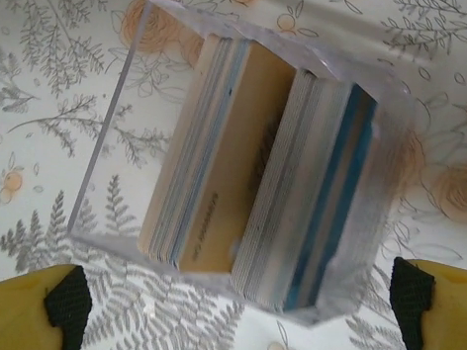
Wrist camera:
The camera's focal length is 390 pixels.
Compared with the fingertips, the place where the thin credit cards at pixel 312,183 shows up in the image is higher.
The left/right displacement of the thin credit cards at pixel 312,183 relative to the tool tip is 2.6cm right.
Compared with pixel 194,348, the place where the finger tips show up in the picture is higher.
